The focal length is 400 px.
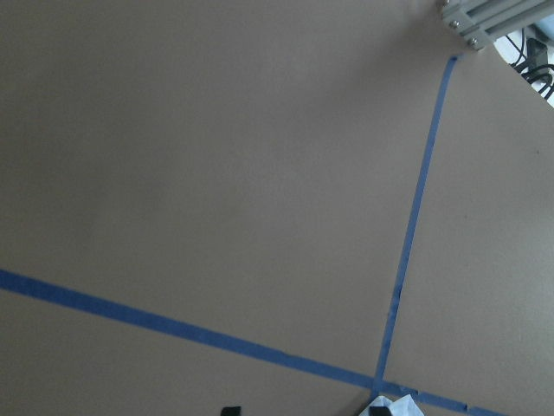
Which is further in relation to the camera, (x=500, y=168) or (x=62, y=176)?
(x=500, y=168)

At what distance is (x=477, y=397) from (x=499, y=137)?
28.5cm

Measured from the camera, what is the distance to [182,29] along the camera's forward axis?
0.922ft

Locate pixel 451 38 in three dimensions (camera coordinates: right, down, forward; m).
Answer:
(0.188, -0.186, 0.434)

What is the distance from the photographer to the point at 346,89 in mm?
353

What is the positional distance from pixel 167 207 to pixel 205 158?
0.145 feet

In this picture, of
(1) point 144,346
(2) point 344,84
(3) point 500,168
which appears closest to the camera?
(1) point 144,346

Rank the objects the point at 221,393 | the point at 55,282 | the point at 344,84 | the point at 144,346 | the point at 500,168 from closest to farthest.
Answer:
1. the point at 55,282
2. the point at 144,346
3. the point at 221,393
4. the point at 344,84
5. the point at 500,168

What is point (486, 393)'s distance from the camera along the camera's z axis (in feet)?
1.361

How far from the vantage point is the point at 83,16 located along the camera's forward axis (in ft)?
0.818

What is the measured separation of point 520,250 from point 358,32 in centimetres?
31.4

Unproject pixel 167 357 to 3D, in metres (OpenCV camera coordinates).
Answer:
(-0.070, 0.094, 0.256)

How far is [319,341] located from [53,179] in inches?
8.59

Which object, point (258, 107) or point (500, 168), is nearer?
point (258, 107)

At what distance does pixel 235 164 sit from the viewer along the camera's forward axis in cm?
29.3

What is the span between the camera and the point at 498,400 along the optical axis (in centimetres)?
42.4

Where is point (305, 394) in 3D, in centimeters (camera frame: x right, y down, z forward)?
(2.1, 13.9, 30.3)

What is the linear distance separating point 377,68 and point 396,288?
20.3 cm

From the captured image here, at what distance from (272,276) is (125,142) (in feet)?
0.450

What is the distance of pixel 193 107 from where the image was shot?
280 mm

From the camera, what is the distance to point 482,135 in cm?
44.8

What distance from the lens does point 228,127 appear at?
0.293m

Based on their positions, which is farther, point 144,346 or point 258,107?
point 258,107
